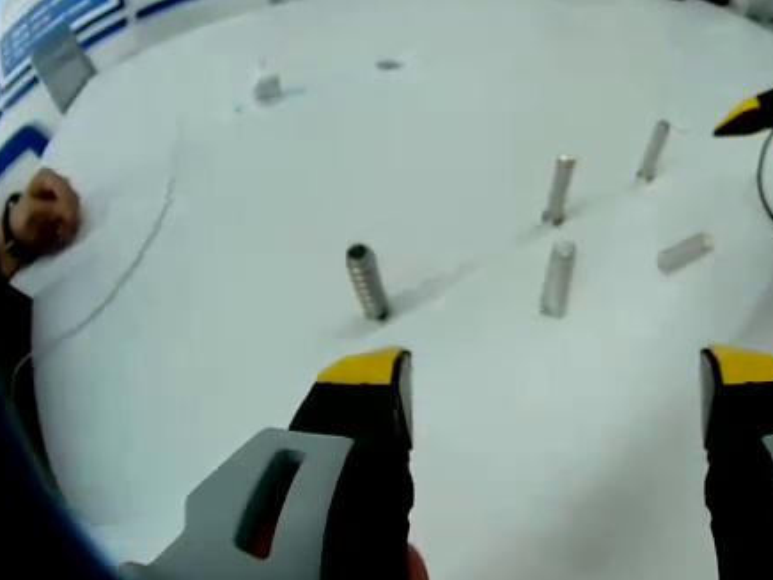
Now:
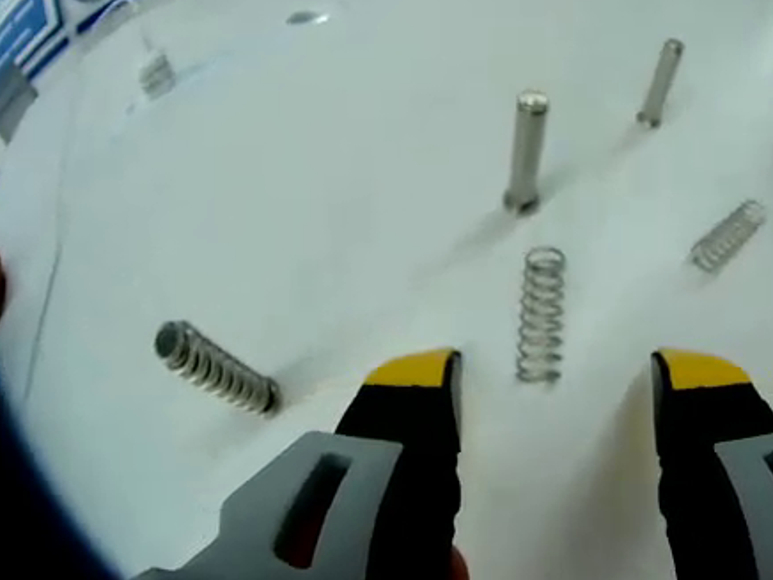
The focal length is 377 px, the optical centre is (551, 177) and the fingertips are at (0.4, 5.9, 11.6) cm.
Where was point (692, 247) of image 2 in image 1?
[658, 255]
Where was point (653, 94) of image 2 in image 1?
[648, 158]
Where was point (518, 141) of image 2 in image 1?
[555, 180]
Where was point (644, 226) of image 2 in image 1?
[629, 242]
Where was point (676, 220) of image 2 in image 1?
[653, 242]
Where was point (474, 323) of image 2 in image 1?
[507, 295]
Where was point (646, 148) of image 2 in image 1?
[642, 194]
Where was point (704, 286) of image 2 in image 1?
[661, 282]
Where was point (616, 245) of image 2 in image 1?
[610, 251]
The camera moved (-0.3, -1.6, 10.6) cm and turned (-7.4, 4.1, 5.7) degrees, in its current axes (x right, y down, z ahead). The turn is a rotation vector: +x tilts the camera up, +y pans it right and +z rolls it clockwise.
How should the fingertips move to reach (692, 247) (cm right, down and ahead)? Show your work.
In image 1: (658, 255)
Lens distortion: small
With the camera's turn undone = (658, 255) rotated by (7.4, -4.1, -5.7) degrees = (632, 195)
Disparity in x = 632 - 692 = -60 px
Pixels from centre = 632 - 551 = 81 px
Depth = (focal length · move right - pixels from centre · move ahead) / disparity = (377 · (-0.3) - 81 · 10.6) / (-60) = (-113.1 - 858.6) / (-60) = -971.7 / (-60) = 16.2 cm
Right of the camera ≈ 6.5 cm
Down from the camera ≈ 3.2 cm
Offset = (right, down, depth) - fingertips = (6.5, 3.2, 16.2) - (0.4, 5.9, 11.6) = (6.1, -2.7, 4.6) cm
Would closing now pinch that exact spot? no
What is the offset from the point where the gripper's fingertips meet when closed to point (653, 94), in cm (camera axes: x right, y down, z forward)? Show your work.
In image 1: (648, 158)
Lens distortion: small
With the camera's turn undone = (648, 158) rotated by (7.4, -4.1, -5.7) degrees = (616, 101)
Disparity in x = 616 - 653 = -37 px
Pixels from centre = 616 - 551 = 65 px
Depth = (focal length · move right - pixels from centre · move ahead) / disparity = (377 · (-0.3) - 65 · 10.6) / (-37) = (-113.1 - 689) / (-37) = -802.1 / (-37) = 21.7 cm
Right of the camera ≈ 6.1 cm
Down from the camera ≈ -5.0 cm
Offset = (right, down, depth) - fingertips = (6.1, -5.0, 21.7) - (0.4, 5.9, 11.6) = (5.7, -10.9, 10.1) cm
Would closing now pinch that exact spot? no
